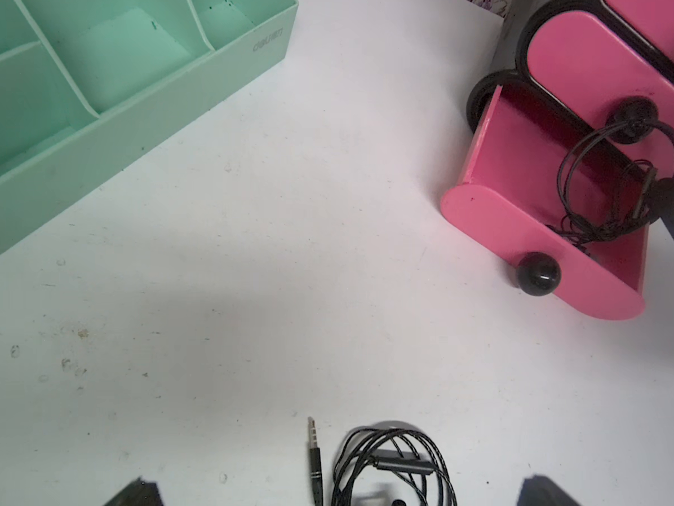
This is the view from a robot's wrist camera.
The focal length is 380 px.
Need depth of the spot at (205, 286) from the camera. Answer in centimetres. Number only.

22.0

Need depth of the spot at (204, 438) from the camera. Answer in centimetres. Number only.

18.9

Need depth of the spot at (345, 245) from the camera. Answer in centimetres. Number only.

26.5

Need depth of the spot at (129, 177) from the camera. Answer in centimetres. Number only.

22.9

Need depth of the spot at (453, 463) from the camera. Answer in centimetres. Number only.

22.9

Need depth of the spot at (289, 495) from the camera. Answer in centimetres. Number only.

19.1

